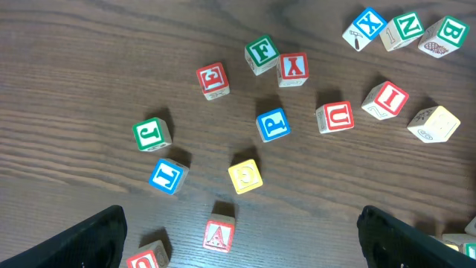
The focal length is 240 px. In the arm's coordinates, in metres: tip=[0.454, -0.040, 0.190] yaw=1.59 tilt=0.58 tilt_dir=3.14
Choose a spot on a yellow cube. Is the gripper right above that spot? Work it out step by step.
Yellow cube: pixel (243, 171)
Where the gripper would land: (236, 184)
Error right in the picture: about 0.008 m
Error up in the picture: about 0.014 m
Picture right, in the arm's axes = (cos(yaw), sin(yaw)) = (cos(1.59), sin(1.59)) = (-0.019, 1.000)
Picture up, in the arm's axes = (-sin(yaw), cos(yaw)) = (-1.000, -0.019)
Move = error right * picture right + error up * picture up = 0.008 * (-0.019, 1.000) + 0.014 * (-1.000, -0.019) = (-0.014, 0.008) m
Goal = tip + move = (0.454, -0.040) + (-0.014, 0.008) = (0.440, -0.032) m
Length of the move = sqrt((-0.014)^2 + 0.008^2) = 0.016 m
Lined up (within 0.02 m)? 0.016 < 0.02, so yes
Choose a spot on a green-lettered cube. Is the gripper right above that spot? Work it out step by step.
Green-lettered cube: pixel (151, 129)
Where the gripper would land: (236, 184)
Error right in the picture: about -0.094 m
Error up in the picture: about 0.058 m
Picture right, in the arm's axes = (cos(yaw), sin(yaw)) = (cos(1.59), sin(1.59)) = (-0.019, 1.000)
Picture up, in the arm's axes = (-sin(yaw), cos(yaw)) = (-1.000, -0.019)
Move = error right * picture right + error up * picture up = -0.094 * (-0.019, 1.000) + 0.058 * (-1.000, -0.019) = (-0.056, -0.095) m
Goal = tip + move = (0.454, -0.040) + (-0.056, -0.095) = (0.398, -0.135) m
Length of the move = sqrt((-0.056)^2 + (-0.095)^2) = 0.110 m
Lined up (within 0.02 m)? 0.110 >= 0.02, so no
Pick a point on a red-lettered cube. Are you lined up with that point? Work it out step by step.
Red-lettered cube: pixel (210, 74)
Where the gripper would land: (236, 184)
Error right in the picture: about -0.030 m
Error up in the picture: about 0.122 m
Picture right, in the arm's axes = (cos(yaw), sin(yaw)) = (cos(1.59), sin(1.59)) = (-0.019, 1.000)
Picture up, in the arm's axes = (-sin(yaw), cos(yaw)) = (-1.000, -0.019)
Move = error right * picture right + error up * picture up = -0.030 * (-0.019, 1.000) + 0.122 * (-1.000, -0.019) = (-0.121, -0.032) m
Goal = tip + move = (0.454, -0.040) + (-0.121, -0.032) = (0.333, -0.072) m
Length of the move = sqrt((-0.121)^2 + (-0.032)^2) = 0.125 m
Lined up (within 0.02 m)? 0.125 >= 0.02, so no
